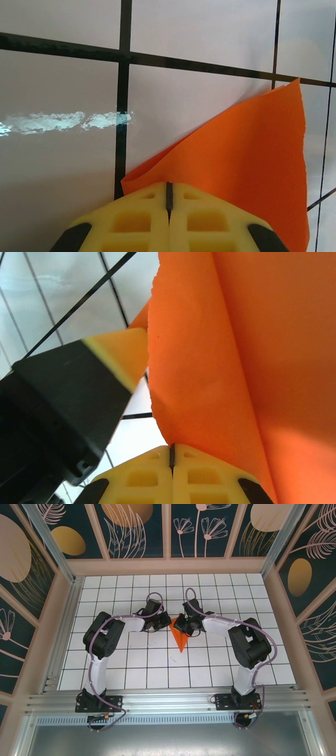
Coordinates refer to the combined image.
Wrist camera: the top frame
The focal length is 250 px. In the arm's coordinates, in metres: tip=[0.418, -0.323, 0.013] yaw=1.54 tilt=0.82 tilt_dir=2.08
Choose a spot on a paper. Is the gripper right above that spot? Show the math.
Paper: pixel (250, 159)
Going straight down, the gripper lands at: (163, 192)
Gap right in the picture: about 0.052 m
Gap up in the picture: about 0.004 m
Picture right, in the arm's axes = (cos(yaw), sin(yaw)) = (cos(1.54), sin(1.54)) = (0.031, 1.000)
Picture up, in the arm's axes = (-sin(yaw), cos(yaw)) = (-1.000, 0.031)
Move = gap right * picture right + gap up * picture up = 0.052 * (0.031, 1.000) + 0.004 * (-1.000, 0.031) = (-0.002, 0.052) m
Goal = tip + move = (0.418, -0.323) + (-0.002, 0.052) = (0.416, -0.271) m
Distance to move = sqrt((-0.002)^2 + 0.052^2) = 0.052 m
Lined up (within 0.02 m)? 0.052 >= 0.02, so no
